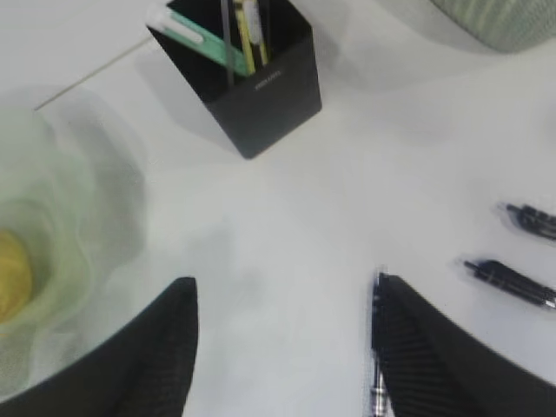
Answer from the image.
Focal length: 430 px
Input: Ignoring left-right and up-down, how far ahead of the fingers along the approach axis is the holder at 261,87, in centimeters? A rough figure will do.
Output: ~16 cm
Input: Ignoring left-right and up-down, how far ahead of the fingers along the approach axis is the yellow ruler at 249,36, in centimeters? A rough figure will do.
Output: ~19 cm
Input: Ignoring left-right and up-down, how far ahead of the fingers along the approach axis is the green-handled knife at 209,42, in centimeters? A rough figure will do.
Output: ~19 cm
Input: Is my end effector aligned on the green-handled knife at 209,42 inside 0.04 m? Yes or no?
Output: no
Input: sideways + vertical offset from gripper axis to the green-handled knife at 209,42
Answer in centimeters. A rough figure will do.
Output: 5 cm left / 6 cm up
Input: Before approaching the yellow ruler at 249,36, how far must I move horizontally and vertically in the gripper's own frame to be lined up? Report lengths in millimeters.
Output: 22 mm left / 69 mm up
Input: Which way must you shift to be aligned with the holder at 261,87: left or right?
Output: left
